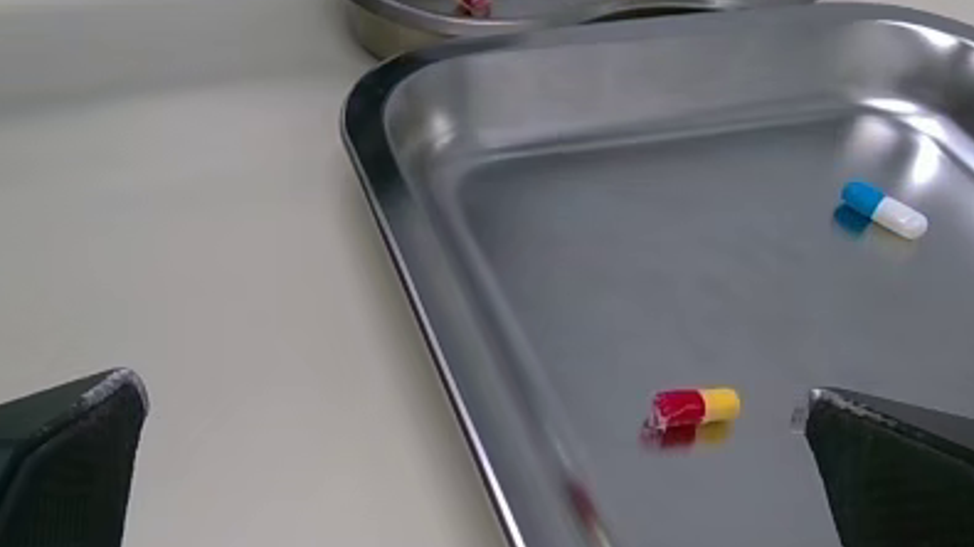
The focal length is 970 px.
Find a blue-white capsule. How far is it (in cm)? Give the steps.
Position in the image: (861, 198)
Opposite edges: (844, 186), (923, 232)
Apparent size = √((923 − 844)² + (232 − 186)²) = 91 px
Physical size ≈ 2.4 cm
Depth = focal length × physical size ÷ apparent size = 970 × 2.4 ÷ 91 = 25.6 cm
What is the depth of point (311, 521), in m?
0.193
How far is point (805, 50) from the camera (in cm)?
29.4
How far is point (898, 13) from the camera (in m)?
0.301
